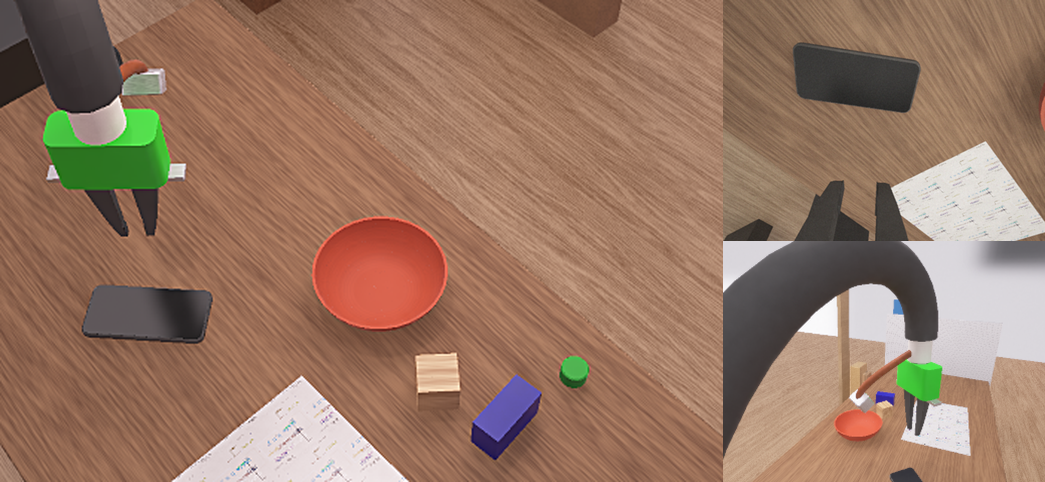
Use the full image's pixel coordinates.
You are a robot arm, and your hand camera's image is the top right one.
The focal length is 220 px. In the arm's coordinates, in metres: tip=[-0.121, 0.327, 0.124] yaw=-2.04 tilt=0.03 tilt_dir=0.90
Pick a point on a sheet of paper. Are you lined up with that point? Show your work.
Sheet of paper: at (968, 200)
Where the gripper would land: (876, 81)
Error right in the image: about 0.173 m
Error up in the image: about -0.225 m
Image right, in the arm's axes = (cos(yaw), sin(yaw)) = (cos(-2.04), sin(-2.04)) = (-0.452, -0.892)
Image up, in the arm's axes = (-sin(yaw), cos(yaw)) = (0.892, -0.452)
Move = error right * image right + error up * image up = 0.173 * (-0.452, -0.892) + (-0.225) * (0.892, -0.452) = (-0.279, -0.053) m
Goal = tip + move = (-0.121, 0.327) + (-0.279, -0.053) = (-0.400, 0.274) m
Distance to move = sqrt((-0.279)^2 + (-0.053)^2) = 0.284 m
Lined up (within 0.02 m)? 0.284 >= 0.02, so no
